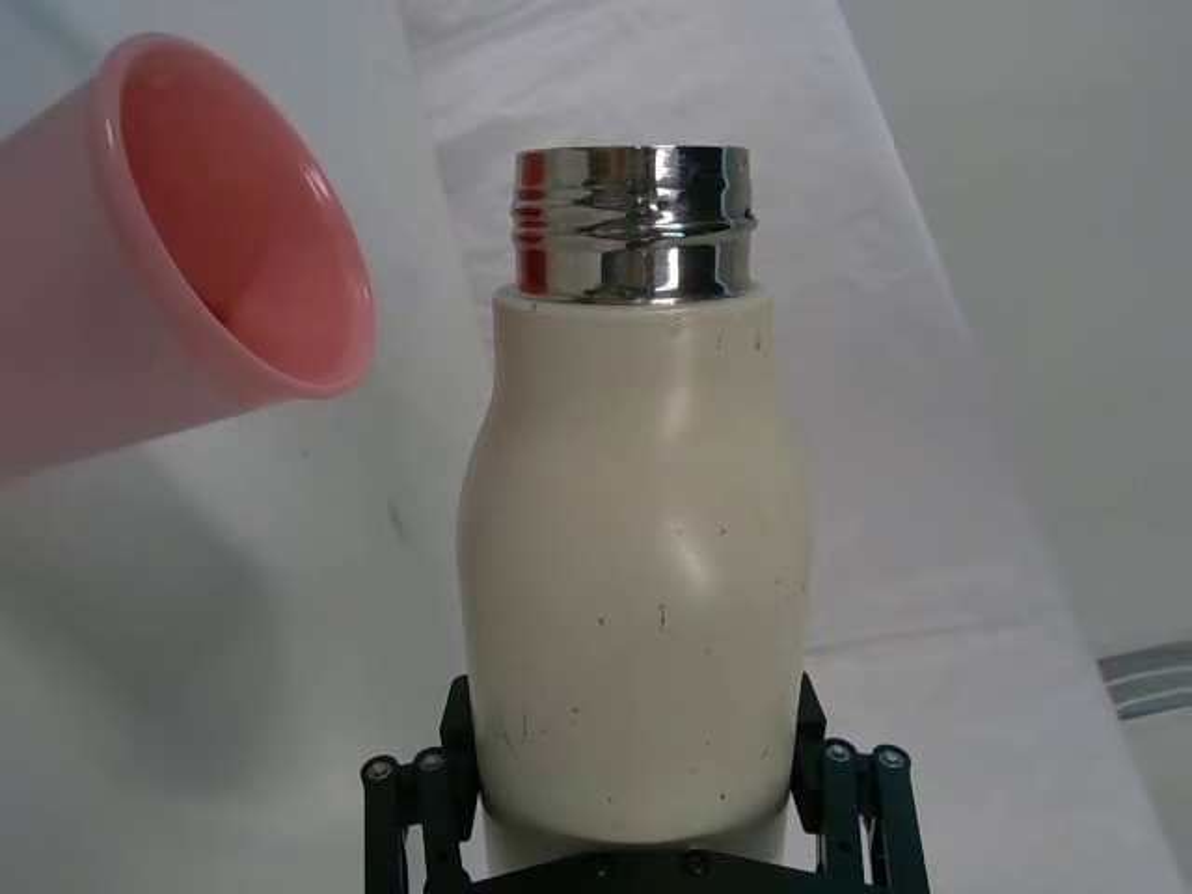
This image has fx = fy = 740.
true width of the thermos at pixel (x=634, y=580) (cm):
6.0
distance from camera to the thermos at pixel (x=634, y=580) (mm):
113
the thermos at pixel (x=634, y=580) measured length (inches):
4.6
